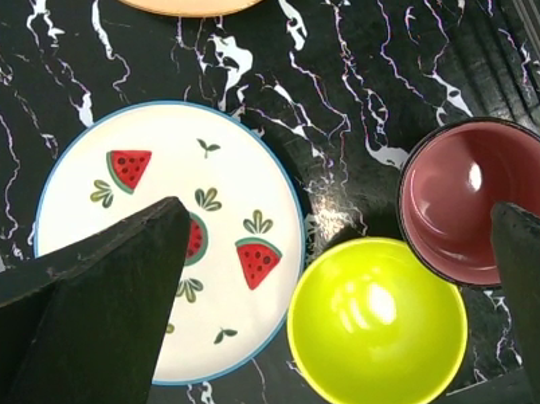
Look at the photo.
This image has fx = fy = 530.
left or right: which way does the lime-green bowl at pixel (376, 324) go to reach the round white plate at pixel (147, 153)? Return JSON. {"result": "left"}
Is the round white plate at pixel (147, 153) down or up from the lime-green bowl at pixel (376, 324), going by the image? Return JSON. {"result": "up"}
